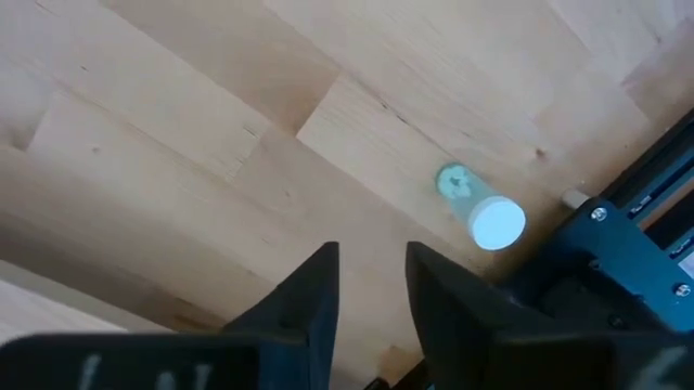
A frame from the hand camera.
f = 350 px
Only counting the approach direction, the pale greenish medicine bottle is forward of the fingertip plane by 57 mm.
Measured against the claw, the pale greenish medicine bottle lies right.
